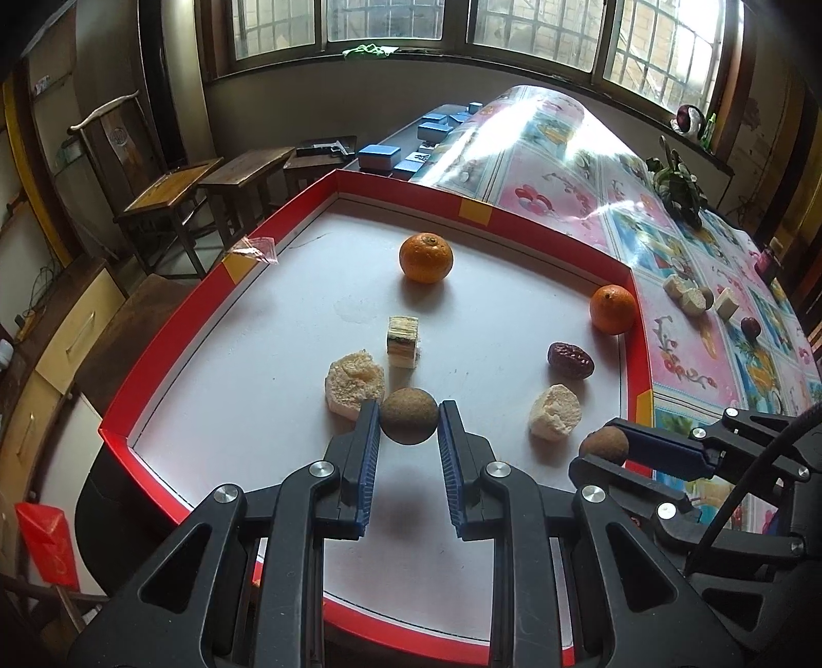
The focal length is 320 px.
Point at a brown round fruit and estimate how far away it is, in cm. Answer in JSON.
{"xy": [410, 415], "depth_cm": 11.2}
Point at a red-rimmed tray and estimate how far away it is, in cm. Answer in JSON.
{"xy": [154, 350], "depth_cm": 13.1}
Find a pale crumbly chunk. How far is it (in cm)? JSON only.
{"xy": [355, 379], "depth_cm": 13.8}
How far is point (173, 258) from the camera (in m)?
1.28
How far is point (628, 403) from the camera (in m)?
0.15
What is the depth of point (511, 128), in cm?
33.7
